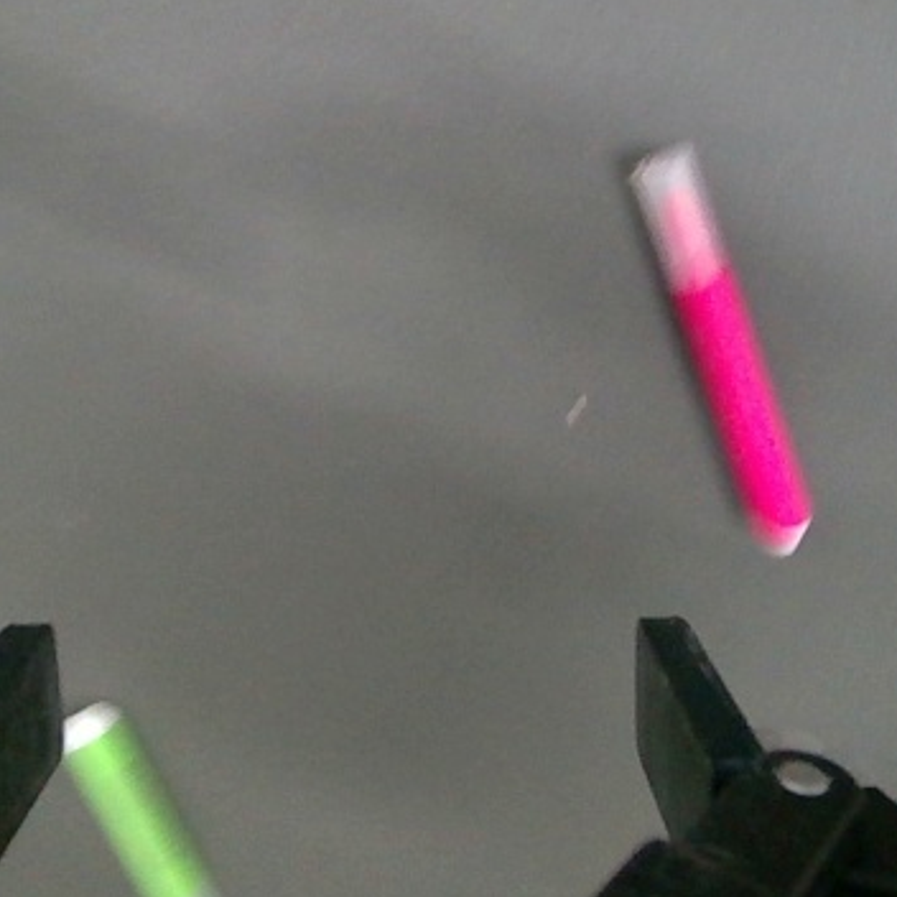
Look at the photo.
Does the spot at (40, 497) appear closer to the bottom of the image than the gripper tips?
No.
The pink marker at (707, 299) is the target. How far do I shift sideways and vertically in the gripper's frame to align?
Right by 9.4 centimeters and up by 5.5 centimeters.
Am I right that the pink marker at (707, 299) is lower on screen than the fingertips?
No.
